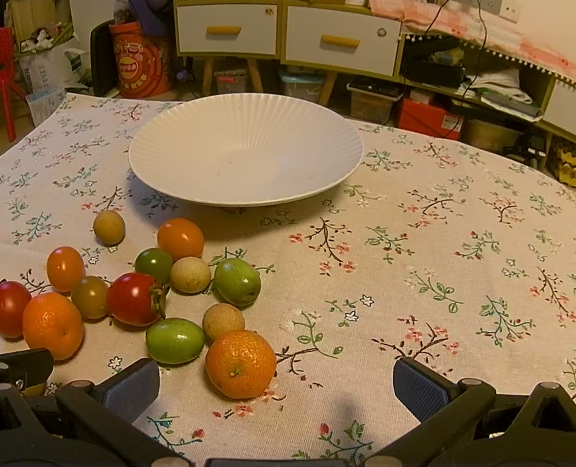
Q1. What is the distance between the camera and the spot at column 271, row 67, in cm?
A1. From the lens, the spot at column 271, row 67 is about 123.5 centimeters away.

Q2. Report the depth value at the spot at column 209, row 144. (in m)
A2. The distance from the camera to the spot at column 209, row 144 is 0.361 meters.

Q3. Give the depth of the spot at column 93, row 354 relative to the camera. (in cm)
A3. The camera sees the spot at column 93, row 354 at a depth of 19.8 centimeters.

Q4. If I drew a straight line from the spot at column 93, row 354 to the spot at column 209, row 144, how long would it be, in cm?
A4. The spot at column 209, row 144 lies at a distance from the spot at column 93, row 354 of about 23.9 centimeters.

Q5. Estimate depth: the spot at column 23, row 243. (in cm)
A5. The depth of the spot at column 23, row 243 is 26.8 centimeters.

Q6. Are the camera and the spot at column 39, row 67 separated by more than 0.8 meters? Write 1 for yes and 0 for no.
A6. 1

